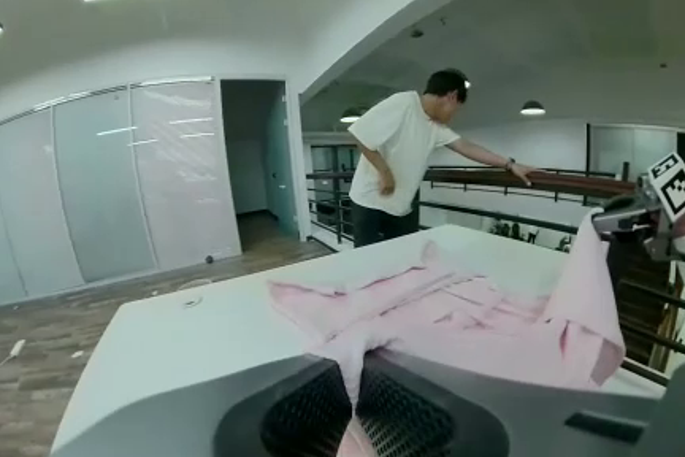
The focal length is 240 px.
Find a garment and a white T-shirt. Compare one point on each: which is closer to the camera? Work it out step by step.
Garment: at (371, 226), depth: about 133.1 cm
White T-shirt: at (397, 129), depth: about 106.9 cm
Depths: 106.9 < 133.1
Closer: white T-shirt
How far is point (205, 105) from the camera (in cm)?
241.8
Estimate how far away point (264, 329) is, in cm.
39.1
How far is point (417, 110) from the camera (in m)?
1.07
